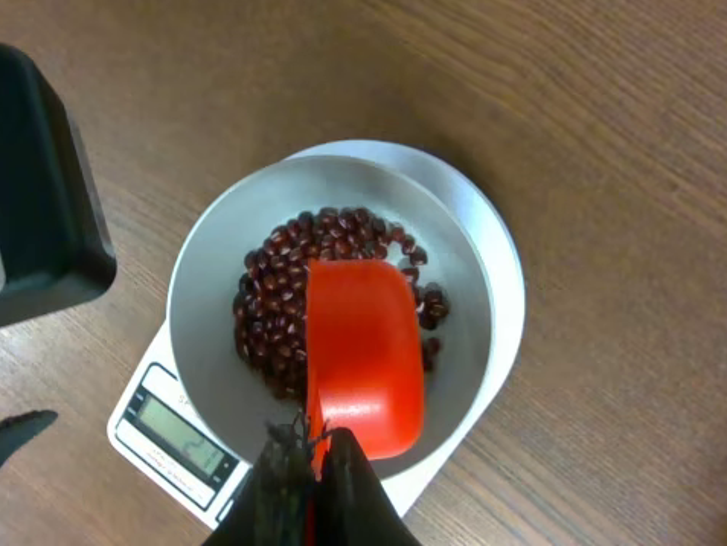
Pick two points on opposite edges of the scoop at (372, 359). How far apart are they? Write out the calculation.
True size ≈ 3.0 cm
Edge pixels: (308, 359), (421, 359)
Size in pixels = 421 − 308 = 113 px
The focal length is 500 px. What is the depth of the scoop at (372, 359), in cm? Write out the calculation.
Depth = focal length × true size / size in pixels = 500 × 3.0 / 113 = 13.3 cm
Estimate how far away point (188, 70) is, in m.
0.277
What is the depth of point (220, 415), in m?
0.192
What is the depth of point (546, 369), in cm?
24.1
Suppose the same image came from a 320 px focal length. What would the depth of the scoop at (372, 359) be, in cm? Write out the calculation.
Depth = focal length × true size / size in pixels = 320 × 3.0 / 113 = 8.5 cm
